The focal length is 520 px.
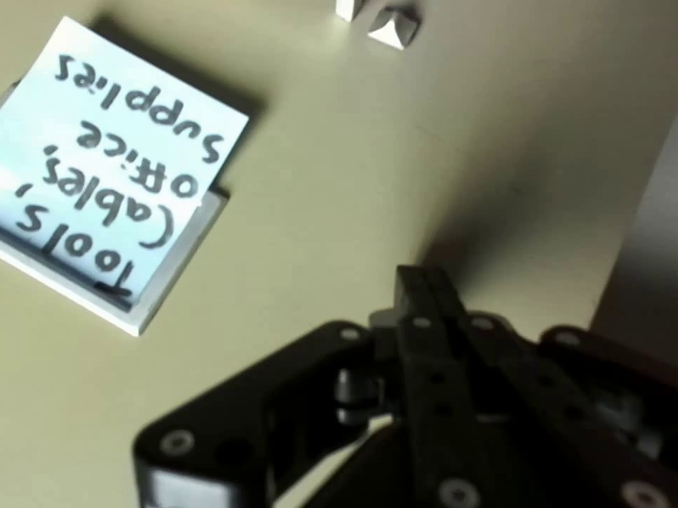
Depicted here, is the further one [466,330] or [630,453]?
[466,330]

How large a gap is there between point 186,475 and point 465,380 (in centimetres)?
5.2

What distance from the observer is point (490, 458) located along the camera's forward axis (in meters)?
0.079

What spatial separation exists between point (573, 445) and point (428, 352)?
3.7 centimetres

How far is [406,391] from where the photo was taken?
0.312 ft

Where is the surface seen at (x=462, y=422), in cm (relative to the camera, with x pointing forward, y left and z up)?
(8.6, -2.0, -2.8)

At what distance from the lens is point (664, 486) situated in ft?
0.237

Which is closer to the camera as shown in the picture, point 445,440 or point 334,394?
point 445,440

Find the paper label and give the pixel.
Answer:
[103,163]

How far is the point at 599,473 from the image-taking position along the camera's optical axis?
7.4cm

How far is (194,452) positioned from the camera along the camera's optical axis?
83mm

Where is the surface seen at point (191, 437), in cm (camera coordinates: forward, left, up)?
(8.6, 2.5, -3.1)

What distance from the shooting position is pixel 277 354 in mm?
111

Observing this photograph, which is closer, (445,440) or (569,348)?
(445,440)

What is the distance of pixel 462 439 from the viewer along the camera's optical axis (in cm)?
8.1

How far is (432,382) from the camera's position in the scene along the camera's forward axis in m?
0.097

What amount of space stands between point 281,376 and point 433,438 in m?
0.035
